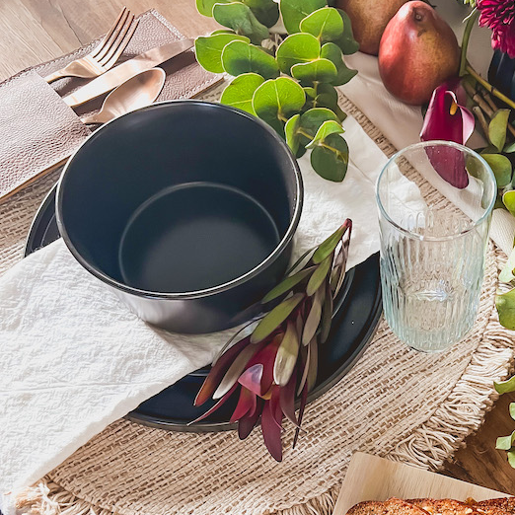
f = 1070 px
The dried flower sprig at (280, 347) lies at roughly 64.4 centimetres from the camera.
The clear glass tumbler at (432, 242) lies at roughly 64.4 centimetres from the camera.
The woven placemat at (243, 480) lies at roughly 67.7 centimetres from the camera.
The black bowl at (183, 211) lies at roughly 70.4 centimetres from the camera.
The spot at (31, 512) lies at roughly 66.2 centimetres from the camera.
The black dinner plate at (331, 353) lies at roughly 68.0 centimetres from the camera.
